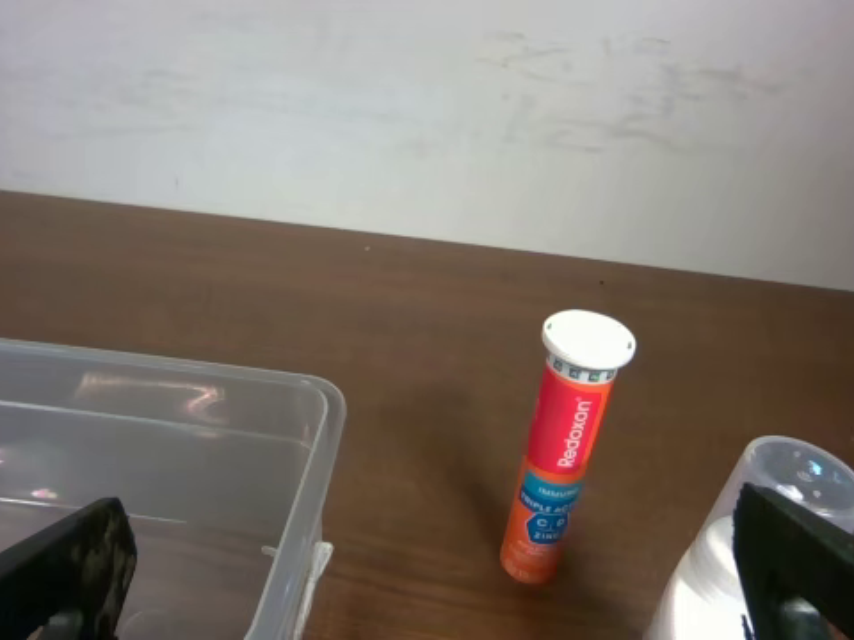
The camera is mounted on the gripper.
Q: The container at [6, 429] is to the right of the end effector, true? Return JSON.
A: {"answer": false}
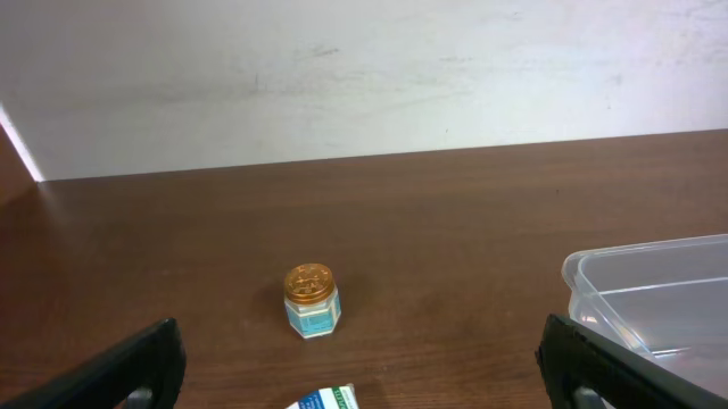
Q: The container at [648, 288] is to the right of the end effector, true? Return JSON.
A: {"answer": true}
